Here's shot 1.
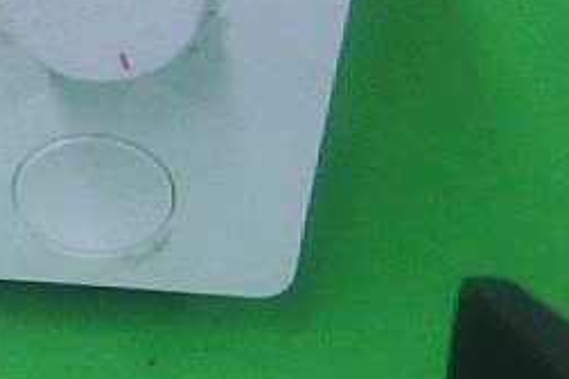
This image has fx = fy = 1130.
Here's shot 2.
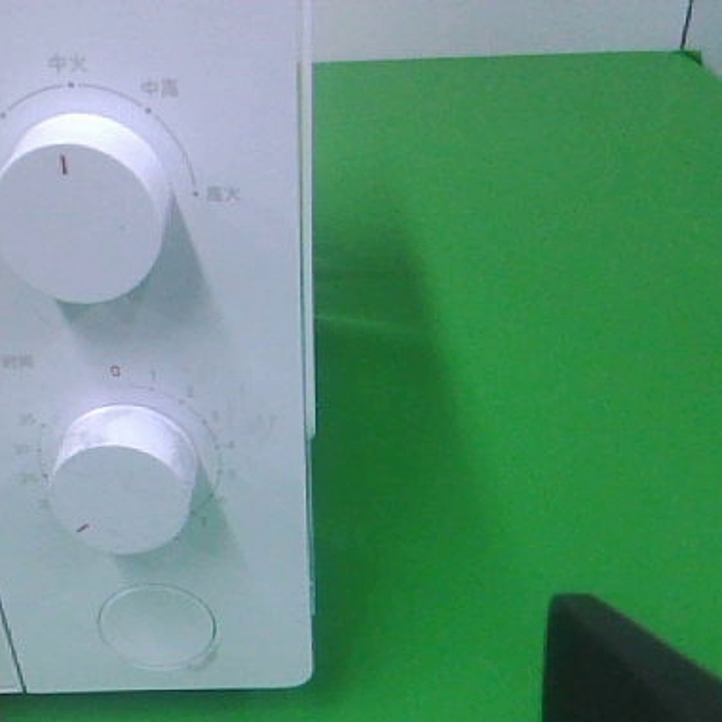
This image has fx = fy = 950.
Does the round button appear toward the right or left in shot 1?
left
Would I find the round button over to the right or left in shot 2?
left
